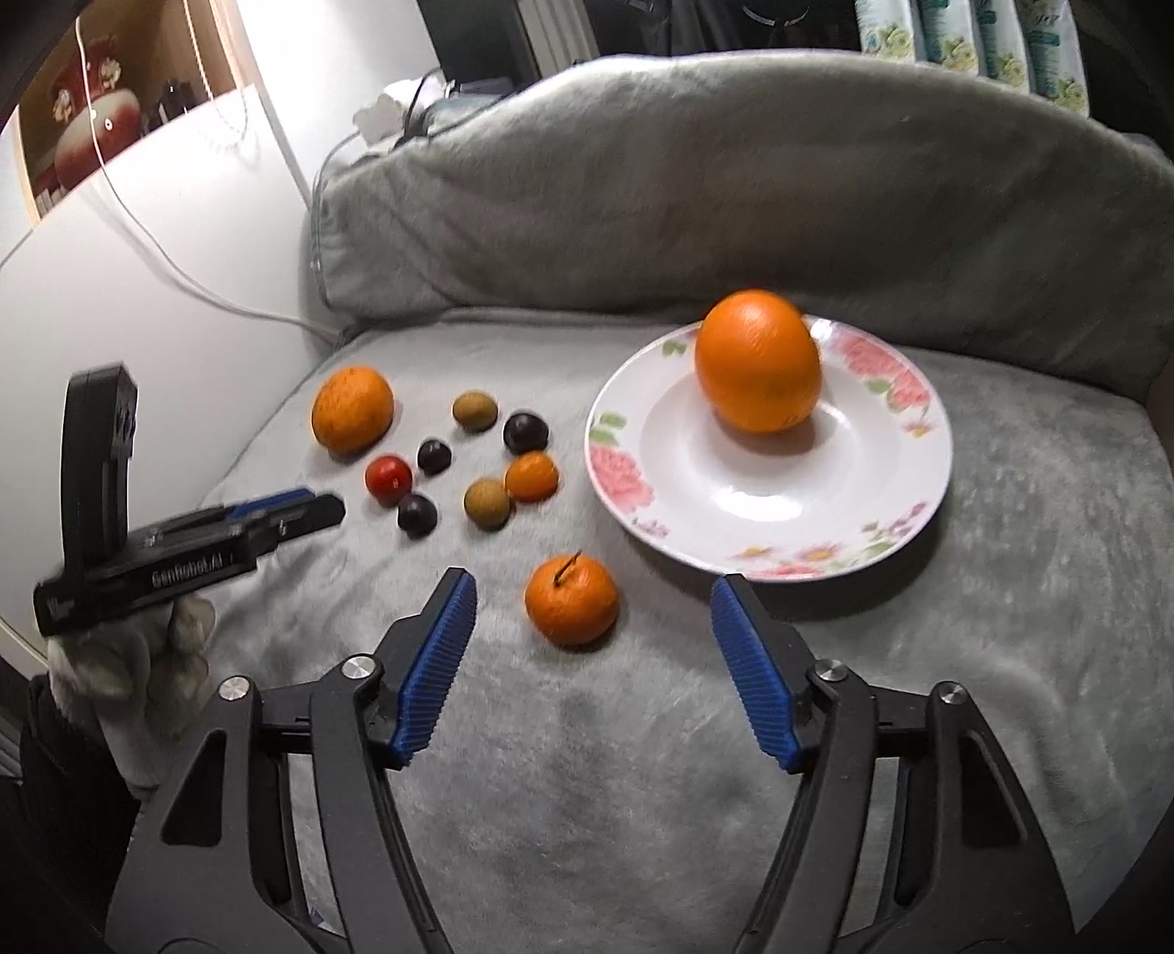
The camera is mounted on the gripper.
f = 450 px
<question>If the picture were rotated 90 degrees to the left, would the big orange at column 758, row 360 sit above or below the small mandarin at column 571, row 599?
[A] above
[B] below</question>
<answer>[A] above</answer>
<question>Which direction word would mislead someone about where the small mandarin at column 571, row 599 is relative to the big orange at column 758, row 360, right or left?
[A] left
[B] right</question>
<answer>[B] right</answer>
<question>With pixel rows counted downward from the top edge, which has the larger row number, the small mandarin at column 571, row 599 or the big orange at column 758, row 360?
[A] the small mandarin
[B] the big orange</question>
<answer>[A] the small mandarin</answer>
